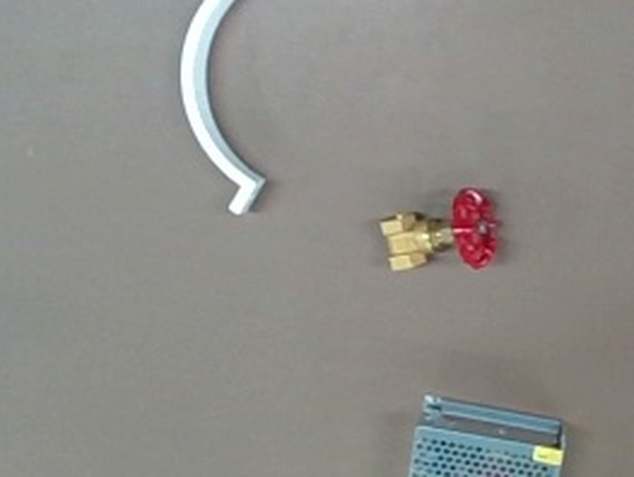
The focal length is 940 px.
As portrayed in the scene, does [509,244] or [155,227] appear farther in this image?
[155,227]

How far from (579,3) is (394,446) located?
13.11 inches

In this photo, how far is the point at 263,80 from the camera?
64.2cm

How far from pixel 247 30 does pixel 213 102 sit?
0.178ft

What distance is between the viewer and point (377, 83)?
2.047 feet

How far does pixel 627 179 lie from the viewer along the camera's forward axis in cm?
59.5

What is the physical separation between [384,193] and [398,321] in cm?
9.0

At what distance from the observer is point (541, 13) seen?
588 millimetres

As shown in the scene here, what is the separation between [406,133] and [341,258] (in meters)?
0.098

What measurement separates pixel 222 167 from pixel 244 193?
22 millimetres

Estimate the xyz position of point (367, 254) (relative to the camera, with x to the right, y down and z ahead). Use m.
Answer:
(0.036, 0.011, 0.648)

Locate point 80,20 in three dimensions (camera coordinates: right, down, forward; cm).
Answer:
(-15.5, -14.7, 66.5)

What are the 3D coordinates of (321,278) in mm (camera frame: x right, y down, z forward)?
(5, 27, 659)

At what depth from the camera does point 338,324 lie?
663mm

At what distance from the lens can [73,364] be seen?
716mm

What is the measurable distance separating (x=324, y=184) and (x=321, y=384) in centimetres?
14.2

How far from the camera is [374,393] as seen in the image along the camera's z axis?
2.188 feet

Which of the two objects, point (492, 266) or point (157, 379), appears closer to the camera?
point (492, 266)

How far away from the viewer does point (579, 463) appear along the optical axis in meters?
0.640

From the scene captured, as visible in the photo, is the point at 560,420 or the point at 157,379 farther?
the point at 157,379

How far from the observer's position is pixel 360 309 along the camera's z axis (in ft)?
2.156
